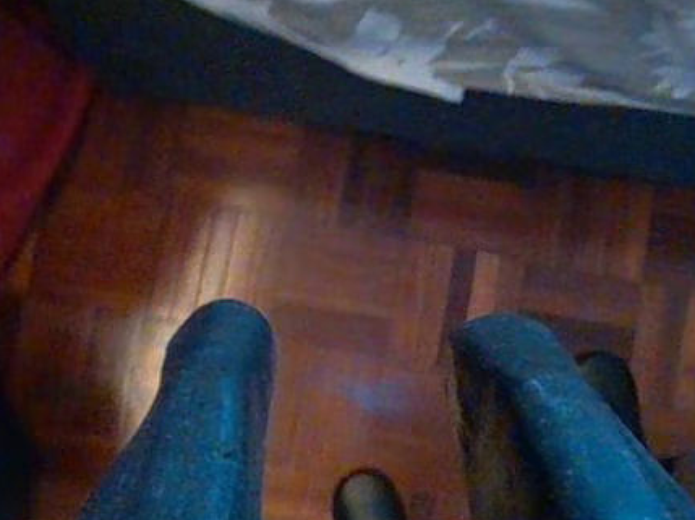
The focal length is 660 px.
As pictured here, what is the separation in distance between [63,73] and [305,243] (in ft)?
0.897

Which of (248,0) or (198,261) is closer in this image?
(248,0)

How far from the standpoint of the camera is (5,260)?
624 mm

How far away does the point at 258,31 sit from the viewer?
1.570 ft

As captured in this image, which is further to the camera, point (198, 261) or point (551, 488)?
point (198, 261)

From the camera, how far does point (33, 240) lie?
0.655 m

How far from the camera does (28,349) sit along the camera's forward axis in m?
0.646

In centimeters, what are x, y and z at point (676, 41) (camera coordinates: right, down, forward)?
(19.6, -13.0, 41.0)

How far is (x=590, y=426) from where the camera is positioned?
6.7 cm

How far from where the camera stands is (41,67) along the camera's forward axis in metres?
0.557

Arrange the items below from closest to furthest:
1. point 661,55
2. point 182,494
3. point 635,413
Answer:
point 182,494 → point 661,55 → point 635,413

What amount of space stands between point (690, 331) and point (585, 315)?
0.355ft

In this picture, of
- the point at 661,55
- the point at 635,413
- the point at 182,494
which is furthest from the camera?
the point at 635,413

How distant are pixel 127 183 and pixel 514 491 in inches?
25.60

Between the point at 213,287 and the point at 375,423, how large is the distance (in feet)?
0.700

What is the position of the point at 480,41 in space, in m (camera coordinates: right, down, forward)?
(0.086, -0.142, 0.444)

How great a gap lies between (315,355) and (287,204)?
0.510 ft

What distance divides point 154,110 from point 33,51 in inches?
5.92

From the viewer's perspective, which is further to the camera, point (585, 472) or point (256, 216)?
point (256, 216)

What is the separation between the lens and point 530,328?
94 millimetres

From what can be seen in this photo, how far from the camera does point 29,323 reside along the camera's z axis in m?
0.649

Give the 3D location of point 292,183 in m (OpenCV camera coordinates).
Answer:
(-0.057, -0.076, 0.673)

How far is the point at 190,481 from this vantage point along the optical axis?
0.058 meters
